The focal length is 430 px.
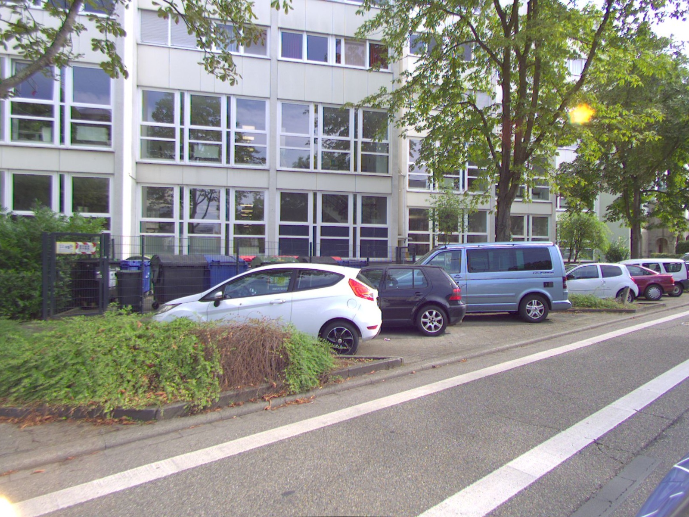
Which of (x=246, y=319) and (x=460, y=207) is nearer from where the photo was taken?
(x=246, y=319)

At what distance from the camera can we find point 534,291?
10.8 meters

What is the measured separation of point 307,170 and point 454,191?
9646mm

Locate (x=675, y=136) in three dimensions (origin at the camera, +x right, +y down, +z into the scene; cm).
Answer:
(1614, -572, 2079)

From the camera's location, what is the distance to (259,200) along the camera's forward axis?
1996 cm

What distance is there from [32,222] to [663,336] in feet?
46.1

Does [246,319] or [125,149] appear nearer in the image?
[246,319]

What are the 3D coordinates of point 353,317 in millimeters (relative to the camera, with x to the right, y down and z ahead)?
(131, 858, 6478)

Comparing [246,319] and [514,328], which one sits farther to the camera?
[514,328]

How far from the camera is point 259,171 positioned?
704 inches

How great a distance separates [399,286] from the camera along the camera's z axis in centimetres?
1020

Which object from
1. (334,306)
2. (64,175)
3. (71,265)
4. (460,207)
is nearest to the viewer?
(334,306)

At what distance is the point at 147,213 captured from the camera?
17.7m

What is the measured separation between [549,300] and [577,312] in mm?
2241

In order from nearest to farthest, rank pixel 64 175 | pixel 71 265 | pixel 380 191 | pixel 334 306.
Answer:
pixel 334 306, pixel 71 265, pixel 64 175, pixel 380 191

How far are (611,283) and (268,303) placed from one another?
523 inches

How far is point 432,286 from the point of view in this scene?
8742 millimetres

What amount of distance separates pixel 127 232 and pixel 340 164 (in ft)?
29.5

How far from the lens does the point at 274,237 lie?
18.0 m

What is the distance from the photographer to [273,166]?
59.0ft

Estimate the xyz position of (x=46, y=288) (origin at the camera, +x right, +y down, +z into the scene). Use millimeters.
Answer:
(-6782, 665, 9745)

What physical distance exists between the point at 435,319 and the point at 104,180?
14.8m

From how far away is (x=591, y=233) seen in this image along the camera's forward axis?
28.2 metres
